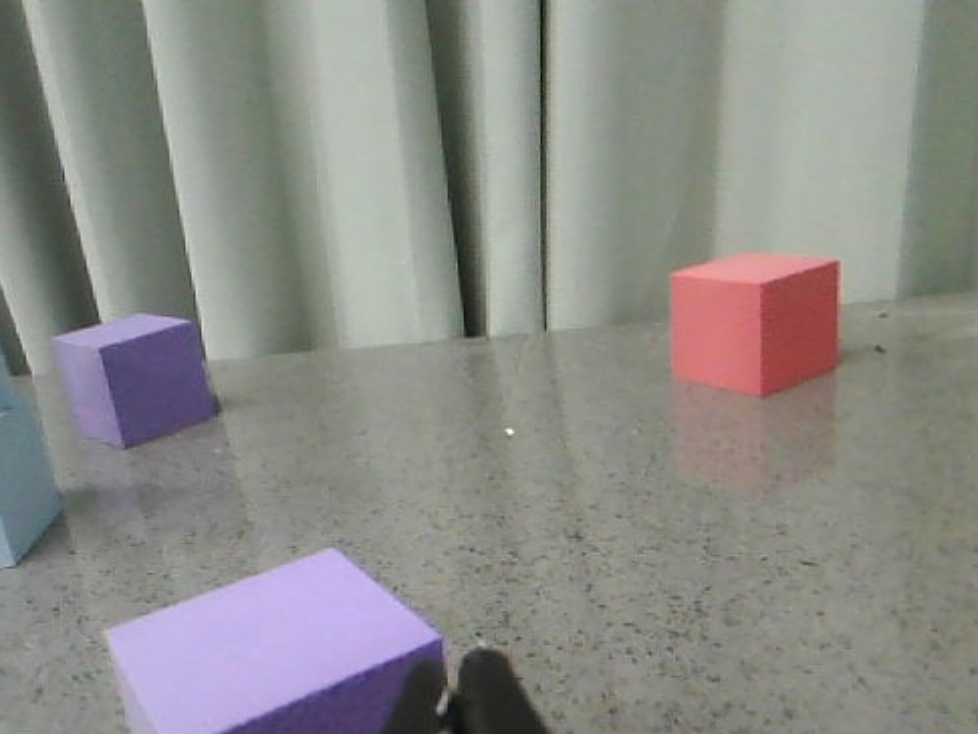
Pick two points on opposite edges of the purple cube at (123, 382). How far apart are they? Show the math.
Physical span ~ 7.9 cm
Endpoints: (69, 397), (201, 361)
Span in the image = sqrt((201 - 69)**2 + (397 - 361)**2) = 137 px
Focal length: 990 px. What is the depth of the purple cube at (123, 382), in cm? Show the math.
Distance = focal length * physical span / span in the image = 990 * 7.9 / 137 = 57.1 cm
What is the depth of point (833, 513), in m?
0.38
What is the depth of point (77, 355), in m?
0.56
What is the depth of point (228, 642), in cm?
22.7
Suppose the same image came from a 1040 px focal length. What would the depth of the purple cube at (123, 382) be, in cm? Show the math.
Distance = focal length * physical span / span in the image = 1040 * 7.9 / 137 = 60.0 cm
